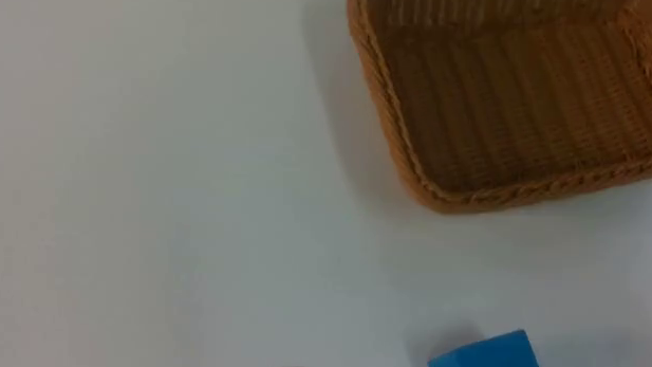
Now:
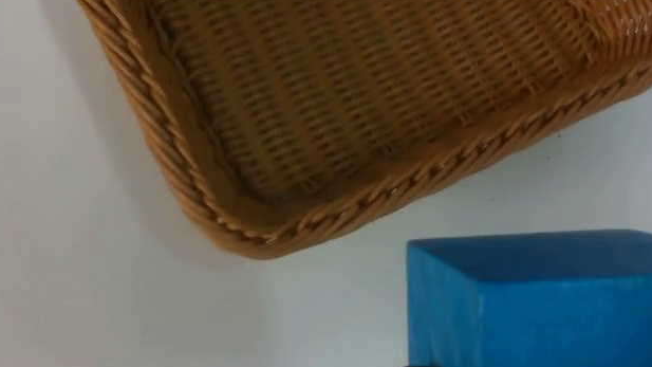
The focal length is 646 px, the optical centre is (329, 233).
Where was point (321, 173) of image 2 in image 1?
[474, 181]
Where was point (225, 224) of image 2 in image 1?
[425, 186]
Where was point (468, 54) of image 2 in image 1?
[587, 125]
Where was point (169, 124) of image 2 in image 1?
[399, 120]
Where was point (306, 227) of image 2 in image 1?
[476, 200]
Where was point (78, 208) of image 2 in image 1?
[310, 171]
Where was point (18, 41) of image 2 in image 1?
[288, 60]
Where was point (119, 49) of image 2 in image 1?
[376, 70]
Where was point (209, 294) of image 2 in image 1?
[386, 244]
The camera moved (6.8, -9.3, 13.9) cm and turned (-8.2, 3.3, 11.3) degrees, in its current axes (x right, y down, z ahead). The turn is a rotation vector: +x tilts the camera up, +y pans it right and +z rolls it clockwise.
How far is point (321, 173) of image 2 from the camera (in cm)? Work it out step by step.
Match in image 1: (474, 181)
Lens distortion: small
Without the rotation = (474, 181) rotated by (8.2, -3.3, -11.3) degrees = (416, 63)
Parallax in y = 63 - 173 = -110 px
Pixels from centre = 63 - 233 = -170 px
Depth = (focal length * move down - pixels from centre * move ahead) / parallax = (646 * (-9.3) - (-170) * 13.9) / (-110) = (-6007.8 - (-2363)) / (-110) = -3644.8 / (-110) = 33.1 cm
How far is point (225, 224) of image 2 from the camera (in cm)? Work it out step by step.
Match in image 1: (425, 186)
Lens distortion: small
Without the rotation = (425, 186) rotated by (8.2, -3.3, -11.3) degrees = (369, 78)
Parallax in y = 78 - 224 = -146 px
Pixels from centre = 78 - 233 = -155 px
Depth = (focal length * move down - pixels from centre * move ahead) / parallax = (646 * (-9.3) - (-155) * 13.9) / (-146) = (-6007.8 - (-2154.5)) / (-146) = -3853.3 / (-146) = 26.4 cm
